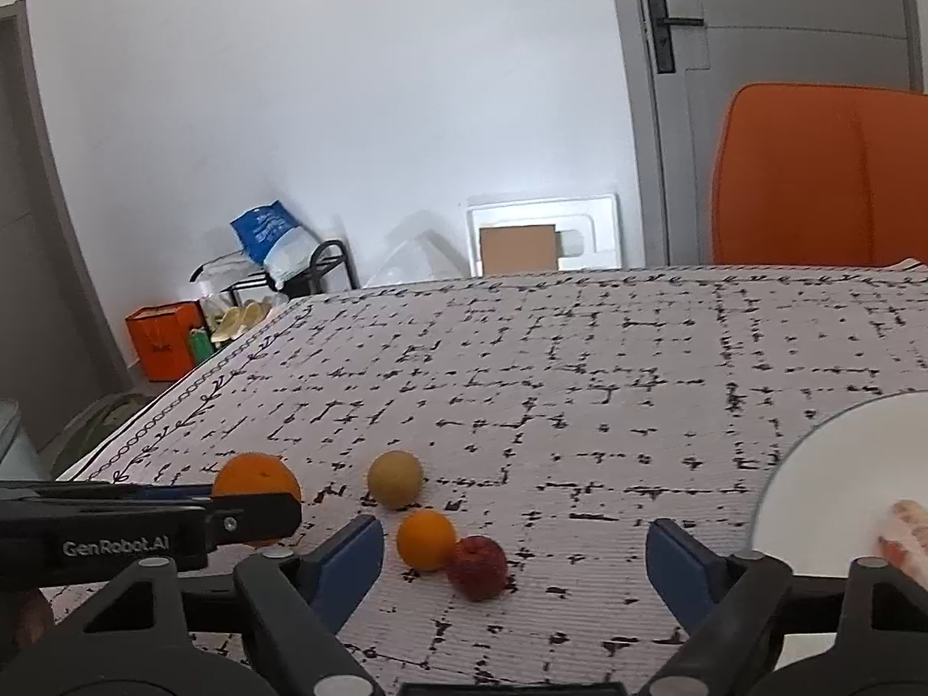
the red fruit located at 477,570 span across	2.5 cm
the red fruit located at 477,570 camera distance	20.3 cm
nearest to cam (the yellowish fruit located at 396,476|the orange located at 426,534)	the orange
